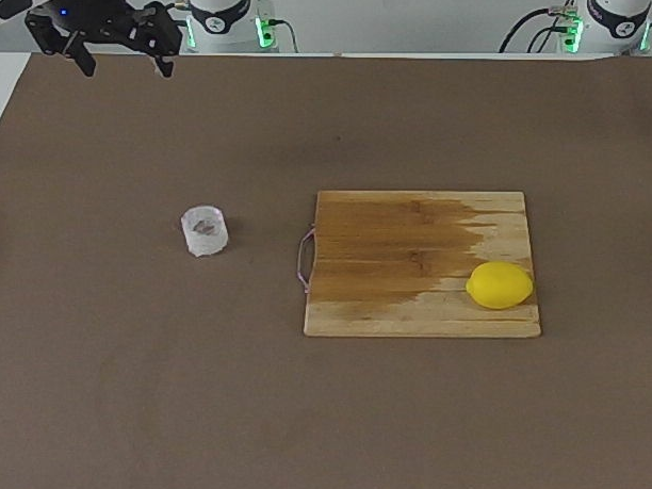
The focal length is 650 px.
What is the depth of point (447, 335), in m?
0.911
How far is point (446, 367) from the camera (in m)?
0.891
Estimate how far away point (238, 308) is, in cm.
94.0
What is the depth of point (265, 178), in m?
1.077
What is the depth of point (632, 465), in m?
0.819
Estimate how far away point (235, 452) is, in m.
0.823
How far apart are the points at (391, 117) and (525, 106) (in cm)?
24.4
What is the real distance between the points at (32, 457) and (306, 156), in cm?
56.6
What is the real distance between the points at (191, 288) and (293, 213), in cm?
18.9
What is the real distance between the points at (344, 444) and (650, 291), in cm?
48.9
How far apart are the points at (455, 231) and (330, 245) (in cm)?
19.0
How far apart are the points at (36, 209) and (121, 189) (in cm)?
13.0
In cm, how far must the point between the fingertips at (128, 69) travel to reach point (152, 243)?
33.1
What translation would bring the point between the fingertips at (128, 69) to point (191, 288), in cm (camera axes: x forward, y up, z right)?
19.2, -28.8, 1.0
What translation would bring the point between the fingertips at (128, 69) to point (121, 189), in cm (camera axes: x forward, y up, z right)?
29.2, -14.5, -13.5
